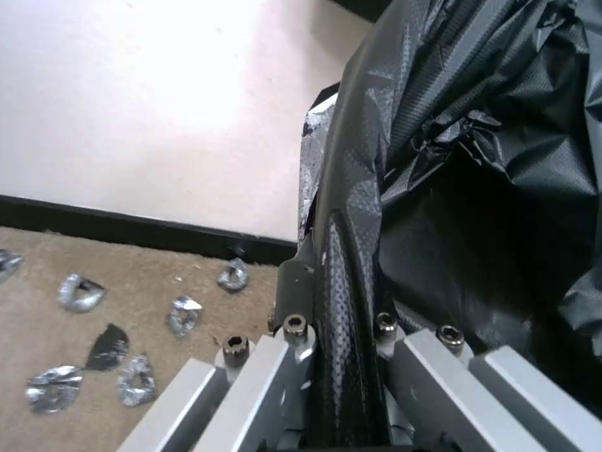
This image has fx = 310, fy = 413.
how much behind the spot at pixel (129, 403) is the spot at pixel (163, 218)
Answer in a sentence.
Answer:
My estimate is 0.131 m.
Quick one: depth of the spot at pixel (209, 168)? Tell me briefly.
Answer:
Depth: 0.531 m.
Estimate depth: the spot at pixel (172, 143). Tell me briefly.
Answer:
0.499 m or so.
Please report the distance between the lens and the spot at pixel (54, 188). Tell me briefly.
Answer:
Approximately 0.520 m.
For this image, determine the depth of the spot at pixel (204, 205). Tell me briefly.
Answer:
Maybe 0.573 m.
